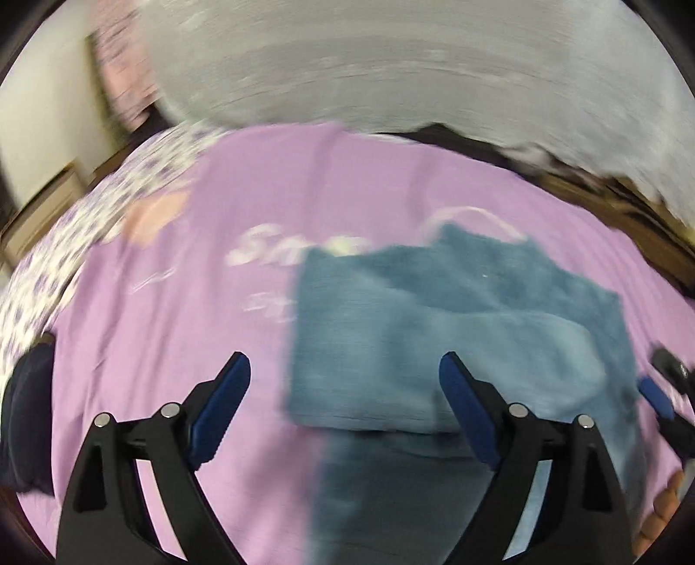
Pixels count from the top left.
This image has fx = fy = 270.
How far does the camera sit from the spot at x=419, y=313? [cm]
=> about 20.7 centimetres
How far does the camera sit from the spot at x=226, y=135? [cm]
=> about 54.0 centimetres
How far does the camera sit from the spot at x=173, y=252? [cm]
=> about 29.7 centimetres
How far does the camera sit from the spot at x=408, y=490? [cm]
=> about 13.5 centimetres
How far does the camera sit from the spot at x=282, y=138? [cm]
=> about 46.2 centimetres
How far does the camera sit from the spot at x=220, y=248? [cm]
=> about 29.6 centimetres
